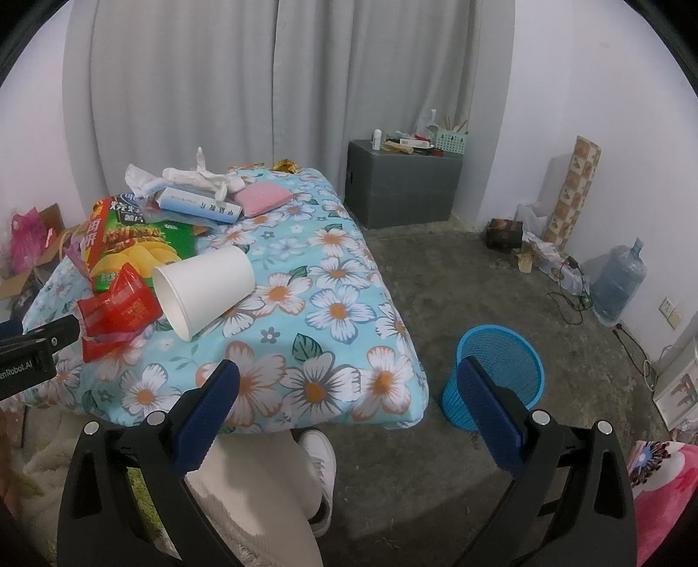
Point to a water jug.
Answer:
(615,284)

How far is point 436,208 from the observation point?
1408 mm

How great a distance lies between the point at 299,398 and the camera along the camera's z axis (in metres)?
0.198

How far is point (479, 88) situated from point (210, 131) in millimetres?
1409

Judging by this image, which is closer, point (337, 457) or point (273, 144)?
point (337, 457)

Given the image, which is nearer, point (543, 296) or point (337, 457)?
point (337, 457)

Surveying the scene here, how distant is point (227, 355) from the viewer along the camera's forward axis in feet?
0.672

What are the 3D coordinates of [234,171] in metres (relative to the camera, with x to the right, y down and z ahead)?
(-0.261, -0.274, 0.550)

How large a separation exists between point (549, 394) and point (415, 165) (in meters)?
1.147

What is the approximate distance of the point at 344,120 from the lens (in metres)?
1.120

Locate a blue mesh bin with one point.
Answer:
(497,371)

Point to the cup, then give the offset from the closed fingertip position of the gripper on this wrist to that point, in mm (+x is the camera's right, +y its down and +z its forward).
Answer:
[205,284], offset (-112, -40, 65)

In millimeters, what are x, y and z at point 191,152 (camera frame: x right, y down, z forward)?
(-702, -615, 967)

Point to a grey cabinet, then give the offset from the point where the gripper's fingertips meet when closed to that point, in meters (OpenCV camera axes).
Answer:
(402, 188), offset (0.279, -0.532, 1.124)

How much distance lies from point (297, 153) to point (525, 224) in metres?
1.388

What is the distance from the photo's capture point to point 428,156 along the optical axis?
1.173 metres

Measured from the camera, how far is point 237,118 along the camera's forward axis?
95.5 cm

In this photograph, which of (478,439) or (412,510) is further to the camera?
(478,439)

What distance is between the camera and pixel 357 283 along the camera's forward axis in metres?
0.292

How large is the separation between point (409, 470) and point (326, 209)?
0.621 meters

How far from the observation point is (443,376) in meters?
0.748

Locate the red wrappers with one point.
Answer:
[118,310]
